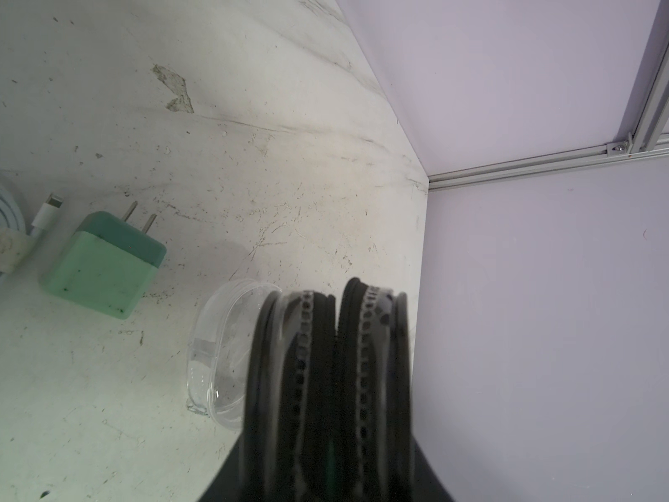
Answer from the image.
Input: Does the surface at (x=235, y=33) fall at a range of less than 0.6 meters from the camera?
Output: Yes.
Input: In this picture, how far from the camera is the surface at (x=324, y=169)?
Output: The surface at (x=324, y=169) sits about 0.360 meters away.
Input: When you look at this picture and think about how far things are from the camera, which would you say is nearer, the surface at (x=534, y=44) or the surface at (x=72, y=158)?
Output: That would be the surface at (x=72, y=158).
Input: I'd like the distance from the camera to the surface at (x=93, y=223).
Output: About 0.148 meters.
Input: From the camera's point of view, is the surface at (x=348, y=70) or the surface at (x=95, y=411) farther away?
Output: The surface at (x=348, y=70), it's more distant.
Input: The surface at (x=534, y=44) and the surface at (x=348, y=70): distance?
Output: It comes to 0.287 meters.
